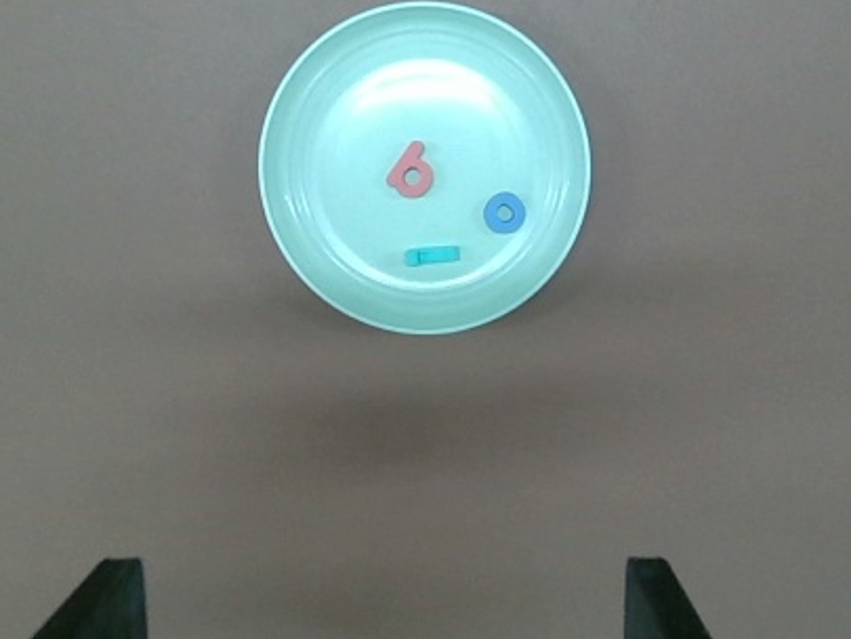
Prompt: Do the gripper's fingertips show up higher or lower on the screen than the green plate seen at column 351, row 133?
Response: lower

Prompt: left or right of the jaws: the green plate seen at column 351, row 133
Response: left

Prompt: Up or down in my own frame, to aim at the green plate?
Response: up

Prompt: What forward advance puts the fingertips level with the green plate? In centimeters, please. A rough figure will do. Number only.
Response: 34

